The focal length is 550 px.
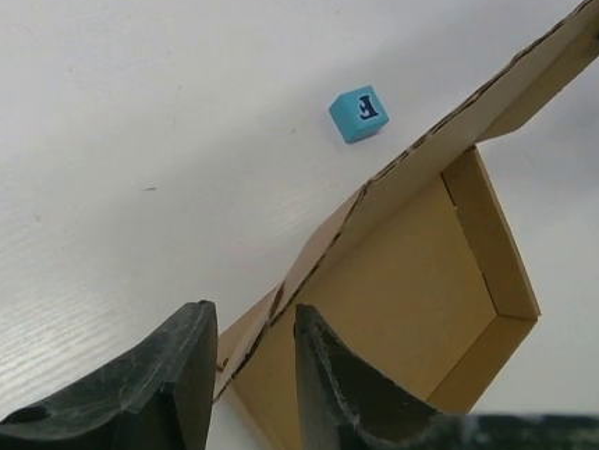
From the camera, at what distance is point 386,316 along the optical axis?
33.5 centimetres

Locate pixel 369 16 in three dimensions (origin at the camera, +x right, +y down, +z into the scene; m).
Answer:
(0.055, -0.164, 0.439)

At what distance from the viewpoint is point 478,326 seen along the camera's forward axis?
377 millimetres

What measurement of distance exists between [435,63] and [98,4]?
0.850ft

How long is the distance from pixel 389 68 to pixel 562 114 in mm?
173

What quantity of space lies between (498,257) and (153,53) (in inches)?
10.36

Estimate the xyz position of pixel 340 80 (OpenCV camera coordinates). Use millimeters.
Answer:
(30, -106, 406)

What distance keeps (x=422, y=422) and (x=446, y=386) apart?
0.973 feet

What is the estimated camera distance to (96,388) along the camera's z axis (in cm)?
8.5

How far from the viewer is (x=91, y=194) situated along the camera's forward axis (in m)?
0.31

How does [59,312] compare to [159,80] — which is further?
[159,80]

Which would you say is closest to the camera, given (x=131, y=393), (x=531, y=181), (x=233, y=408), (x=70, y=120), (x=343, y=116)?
(x=131, y=393)

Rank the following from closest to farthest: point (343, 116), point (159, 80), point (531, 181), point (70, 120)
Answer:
point (70, 120) < point (159, 80) < point (343, 116) < point (531, 181)

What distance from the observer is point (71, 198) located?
30.4 centimetres

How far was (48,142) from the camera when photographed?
30.9 cm

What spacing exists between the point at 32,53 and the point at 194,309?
263 mm

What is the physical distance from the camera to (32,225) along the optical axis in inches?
11.47

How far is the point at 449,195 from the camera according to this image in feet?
1.24

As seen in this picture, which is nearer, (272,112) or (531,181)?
(272,112)

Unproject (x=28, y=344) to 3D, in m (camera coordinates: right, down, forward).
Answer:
(-0.140, 0.062, 0.271)

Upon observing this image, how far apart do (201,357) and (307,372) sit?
1.26 inches

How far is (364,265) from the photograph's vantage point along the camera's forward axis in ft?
1.11

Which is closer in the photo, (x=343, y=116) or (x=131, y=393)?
(x=131, y=393)
